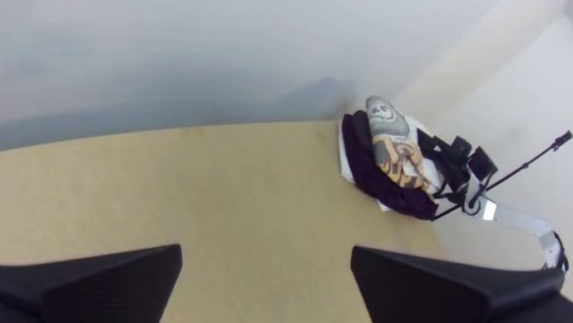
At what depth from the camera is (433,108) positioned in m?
1.504

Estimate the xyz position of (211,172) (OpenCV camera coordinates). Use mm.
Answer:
(-120, 18, 452)

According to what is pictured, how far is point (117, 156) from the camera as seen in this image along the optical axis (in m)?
0.370

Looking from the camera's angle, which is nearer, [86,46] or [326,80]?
[86,46]

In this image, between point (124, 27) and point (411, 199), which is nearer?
point (124, 27)

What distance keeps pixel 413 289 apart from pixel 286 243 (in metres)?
0.404

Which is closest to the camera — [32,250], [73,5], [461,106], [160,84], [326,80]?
[32,250]

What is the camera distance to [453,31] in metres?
0.812

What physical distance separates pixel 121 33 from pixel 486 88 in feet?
6.470

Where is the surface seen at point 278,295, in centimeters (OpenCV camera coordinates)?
(-1.0, 19.9, 39.7)

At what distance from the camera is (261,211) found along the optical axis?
0.466 m

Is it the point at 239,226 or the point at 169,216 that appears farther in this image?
the point at 239,226

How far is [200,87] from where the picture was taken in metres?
0.579

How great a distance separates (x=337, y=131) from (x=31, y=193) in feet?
2.180

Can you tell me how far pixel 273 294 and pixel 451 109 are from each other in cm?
183.1

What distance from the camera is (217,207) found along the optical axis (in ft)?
1.389

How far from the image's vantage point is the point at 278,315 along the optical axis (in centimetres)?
37.7

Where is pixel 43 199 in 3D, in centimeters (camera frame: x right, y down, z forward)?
(-31.5, 4.4, 27.2)

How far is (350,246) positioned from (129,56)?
1.764 feet

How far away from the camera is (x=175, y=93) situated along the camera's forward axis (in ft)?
1.820

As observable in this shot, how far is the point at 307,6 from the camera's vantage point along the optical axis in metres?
0.503

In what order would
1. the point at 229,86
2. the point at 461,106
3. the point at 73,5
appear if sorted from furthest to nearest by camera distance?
the point at 461,106
the point at 229,86
the point at 73,5

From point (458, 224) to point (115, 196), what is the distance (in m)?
1.995
